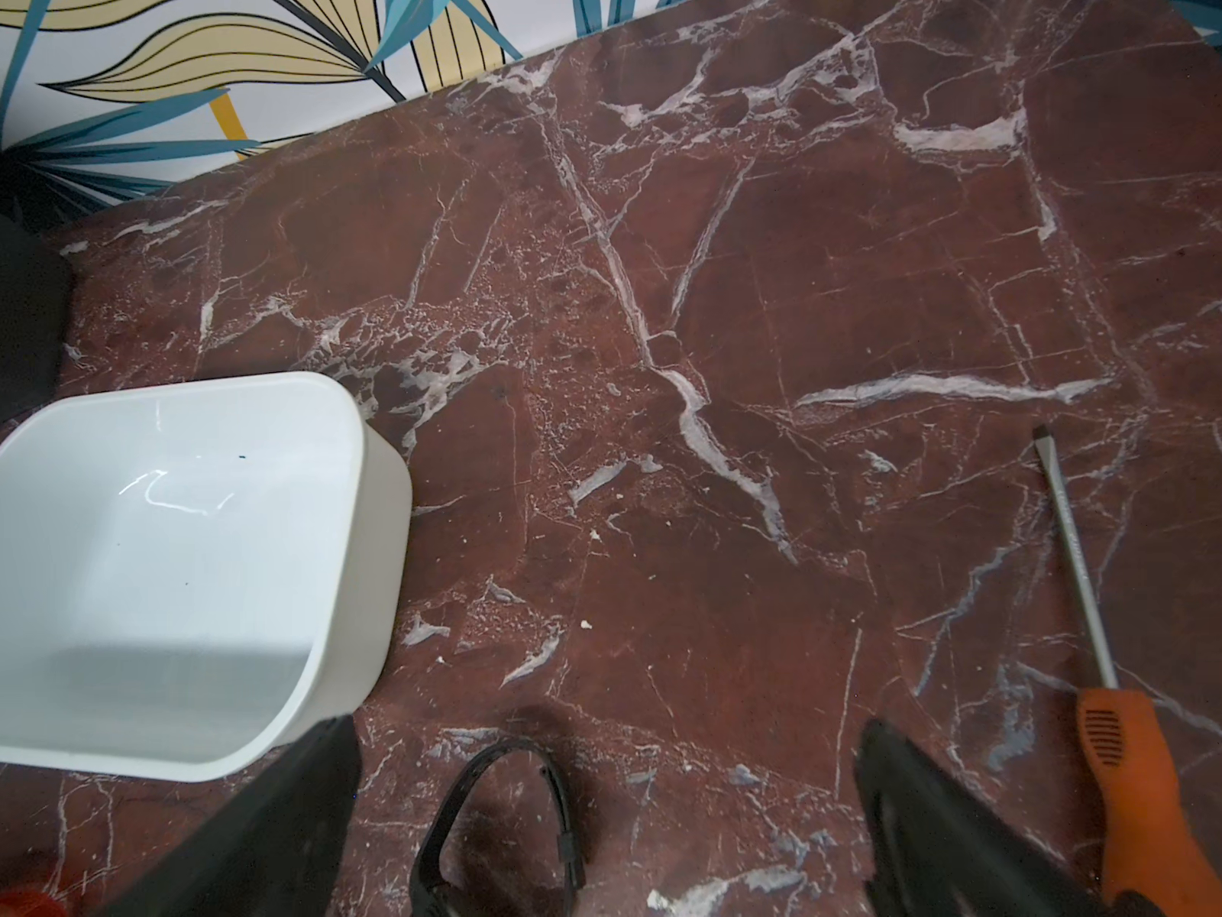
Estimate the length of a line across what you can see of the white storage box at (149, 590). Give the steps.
Actual size ≈ 17.5 cm
Edge pixels: (131, 774), (170, 385)
Size in the image = sqrt((170 - 131)^2 + (774 - 385)^2) = 391 px
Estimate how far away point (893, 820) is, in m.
0.083
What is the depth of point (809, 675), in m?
0.216
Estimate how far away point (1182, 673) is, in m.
0.188
